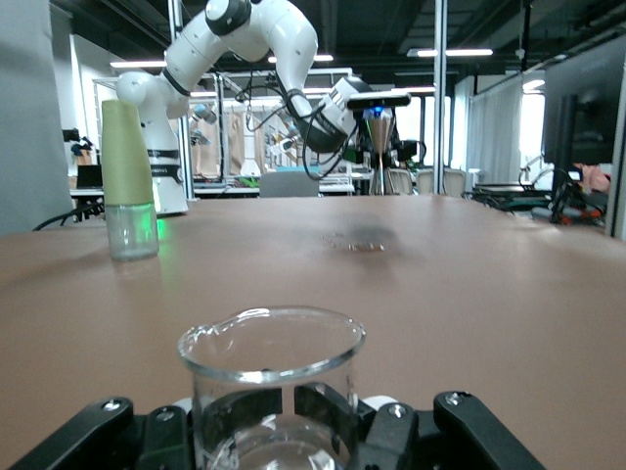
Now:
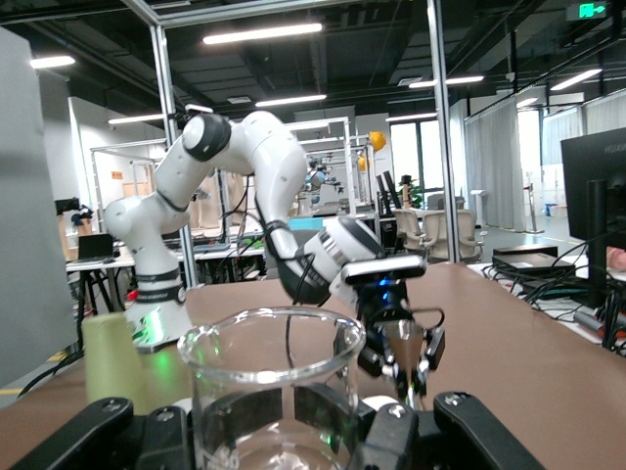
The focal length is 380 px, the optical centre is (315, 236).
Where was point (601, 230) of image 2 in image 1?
[567, 141]
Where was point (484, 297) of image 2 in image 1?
[458, 207]
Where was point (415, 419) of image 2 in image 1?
on the gripper
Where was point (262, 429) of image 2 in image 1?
moved
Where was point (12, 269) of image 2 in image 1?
[18, 161]
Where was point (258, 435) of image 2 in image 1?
moved
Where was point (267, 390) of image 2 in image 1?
moved
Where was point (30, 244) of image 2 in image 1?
[36, 142]
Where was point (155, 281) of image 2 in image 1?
[158, 156]
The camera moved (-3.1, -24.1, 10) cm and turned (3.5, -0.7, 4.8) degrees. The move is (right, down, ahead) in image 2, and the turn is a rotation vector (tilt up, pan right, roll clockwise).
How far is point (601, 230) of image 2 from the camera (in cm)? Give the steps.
Same point in image 1: (567, 141)
Lens distortion: small
Corrected for the turn = (567, 141) rotated by (-3.5, 0.7, -4.8) degrees = (562, 144)
Disparity in y = 144 - 230 = -86 px
Pixels from centre = 144 - 236 = -92 px
Depth = (focal length * move down - pixels from centre * move ahead) / disparity = (380 * (-24.1) - (-92) * 10) / (-86) = (-9158 - (-920)) / (-86) = -8238 / (-86) = 95.8 cm
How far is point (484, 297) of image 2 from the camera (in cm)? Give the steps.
Same point in image 1: (458, 207)
Lens distortion: small
Corrected for the turn = (458, 207) rotated by (-3.5, 0.7, -4.8) degrees = (461, 218)
Disparity in y = 218 - 297 = -79 px
Pixels from centre = 218 - 236 = -18 px
Depth = (focal length * move down - pixels from centre * move ahead) / disparity = (380 * (-24.1) - (-18) * 10) / (-79) = (-9158 - (-180)) / (-79) = -8978 / (-79) = 113.6 cm
